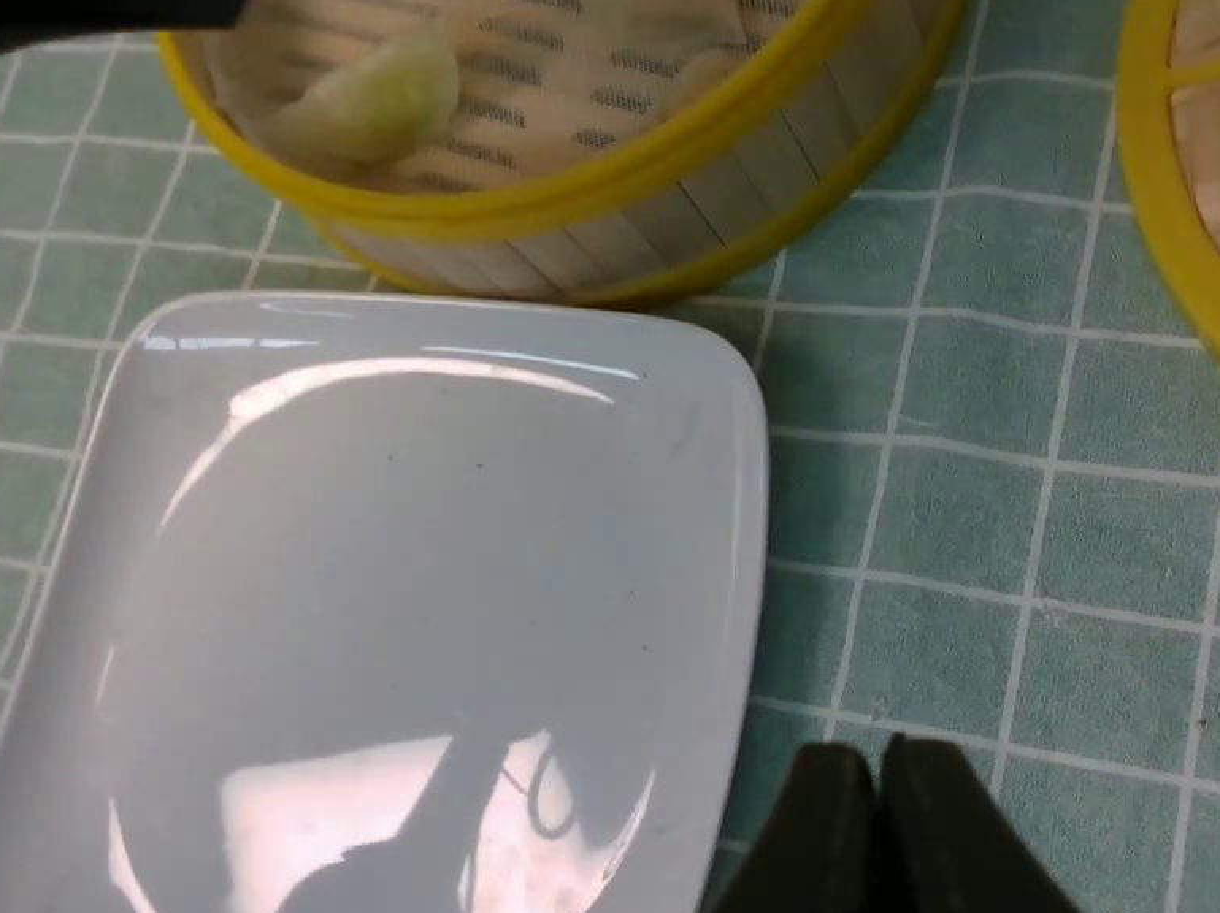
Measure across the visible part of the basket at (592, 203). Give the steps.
Actual size ~ 22.9 cm
Edge pixels: (178, 93), (925, 93)
Size in pixels = 925 - 178 = 747 px
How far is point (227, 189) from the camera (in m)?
0.515
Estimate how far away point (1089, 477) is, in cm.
39.7
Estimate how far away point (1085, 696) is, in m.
0.379
